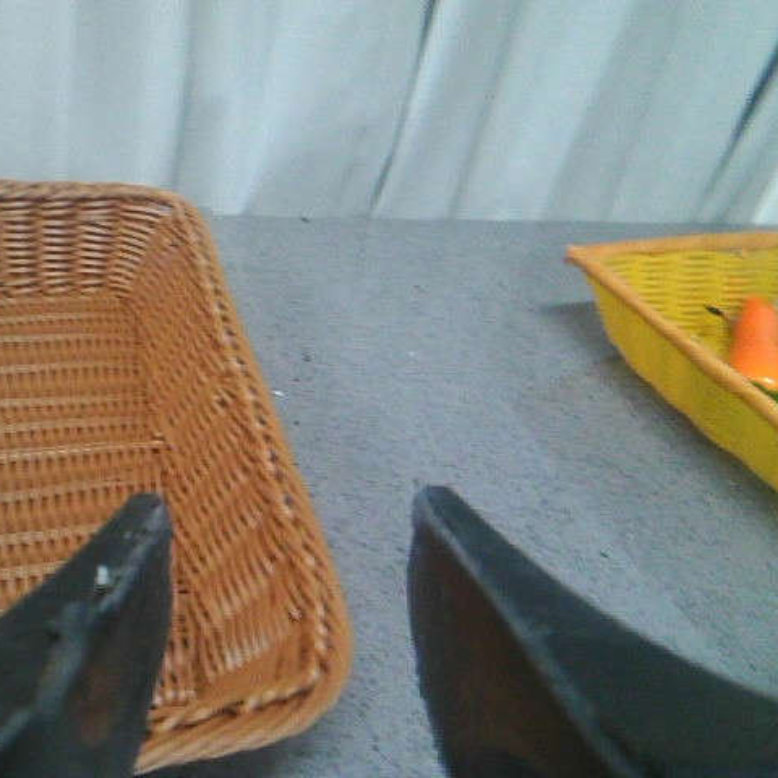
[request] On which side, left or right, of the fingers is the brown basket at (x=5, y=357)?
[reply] left
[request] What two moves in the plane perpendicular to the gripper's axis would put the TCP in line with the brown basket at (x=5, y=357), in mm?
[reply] 140 mm to the left, 71 mm down
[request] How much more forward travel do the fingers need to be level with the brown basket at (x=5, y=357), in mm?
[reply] 285 mm
